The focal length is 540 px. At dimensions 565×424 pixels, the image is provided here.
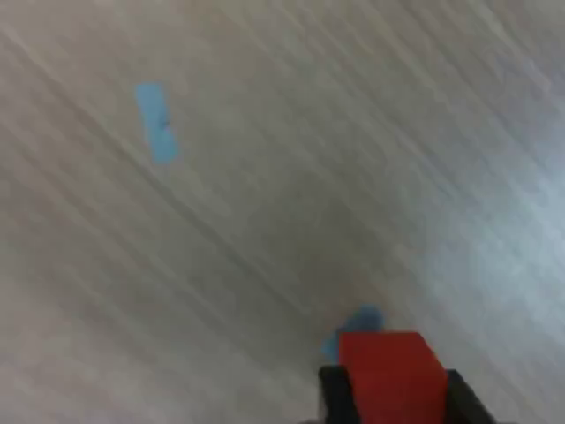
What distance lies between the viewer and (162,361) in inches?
7.12

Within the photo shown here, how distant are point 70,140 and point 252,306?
7.6 cm

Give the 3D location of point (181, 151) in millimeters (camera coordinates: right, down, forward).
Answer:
(-30, -19, 163)

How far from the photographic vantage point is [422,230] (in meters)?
0.172

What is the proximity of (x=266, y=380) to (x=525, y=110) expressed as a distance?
119 millimetres

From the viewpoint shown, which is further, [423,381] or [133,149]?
[133,149]

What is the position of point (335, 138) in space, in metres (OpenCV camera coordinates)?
(0.016, -0.023, 0.163)

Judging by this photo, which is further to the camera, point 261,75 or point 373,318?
point 373,318

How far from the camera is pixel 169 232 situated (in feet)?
0.556

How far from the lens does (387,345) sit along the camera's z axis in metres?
0.156

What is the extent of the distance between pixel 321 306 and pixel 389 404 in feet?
0.148

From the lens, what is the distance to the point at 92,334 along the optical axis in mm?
177

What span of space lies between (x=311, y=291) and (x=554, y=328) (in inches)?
3.27

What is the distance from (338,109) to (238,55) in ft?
0.109

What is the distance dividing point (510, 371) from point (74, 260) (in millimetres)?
149

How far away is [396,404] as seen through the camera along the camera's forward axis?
0.139 metres

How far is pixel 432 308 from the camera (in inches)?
7.05

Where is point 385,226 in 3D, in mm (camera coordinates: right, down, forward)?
(33, 4, 171)

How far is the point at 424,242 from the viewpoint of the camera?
0.173 m

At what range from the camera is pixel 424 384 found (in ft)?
0.453
